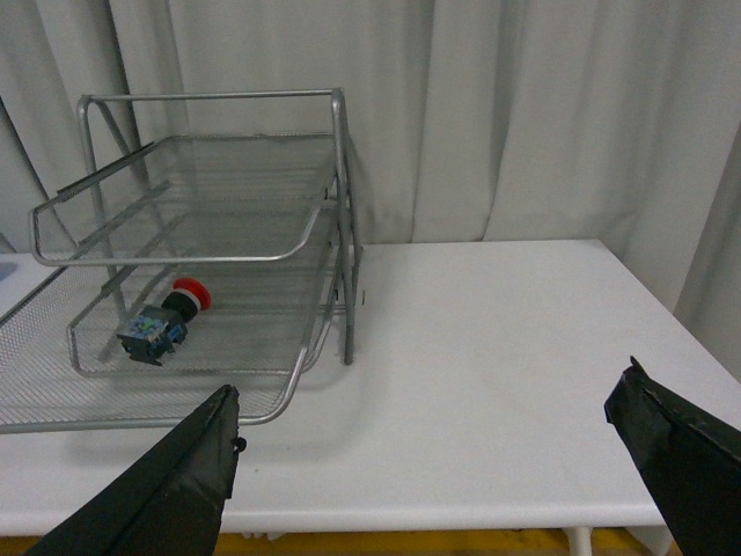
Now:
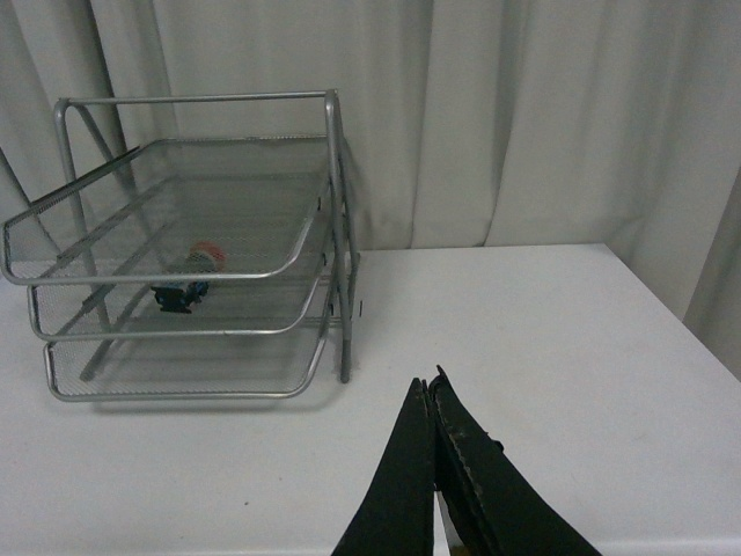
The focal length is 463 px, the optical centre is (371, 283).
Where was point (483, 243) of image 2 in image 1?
[481, 238]
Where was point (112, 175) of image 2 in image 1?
[129, 168]
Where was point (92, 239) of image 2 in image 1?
[111, 226]
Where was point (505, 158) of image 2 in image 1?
[502, 155]
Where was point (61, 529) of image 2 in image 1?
[85, 492]
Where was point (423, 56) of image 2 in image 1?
[424, 57]
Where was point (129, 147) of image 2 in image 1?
[143, 143]
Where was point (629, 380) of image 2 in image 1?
[617, 364]
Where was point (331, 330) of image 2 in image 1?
[335, 317]
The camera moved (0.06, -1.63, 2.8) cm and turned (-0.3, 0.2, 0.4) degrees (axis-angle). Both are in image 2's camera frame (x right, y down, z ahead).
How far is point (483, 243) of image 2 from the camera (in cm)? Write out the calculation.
In image 1: (481, 238)
Lens distortion: small
Without the rotation = (481, 238) rotated by (0.3, -0.2, -0.4) degrees = (479, 235)
Parallax in y = 235 - 243 = -8 px, too small to triangulate
Depth ~ 70.6 cm
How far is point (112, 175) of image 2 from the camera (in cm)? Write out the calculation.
In image 1: (129, 168)
Lens distortion: small
Without the rotation = (129, 168) rotated by (0.3, -0.2, -0.4) degrees = (126, 167)
Parallax in x = 126 - 112 = 14 px
Pixels from centre = 126 - 371 = -245 px
Depth = (focal length * move right - pixels from centre * move ahead) / parallax = (463 * 0.06 - (-245) * 2.8) / 14 = (27.78 - (-686)) / 14 = 713.78 / 14 = 51.0 cm
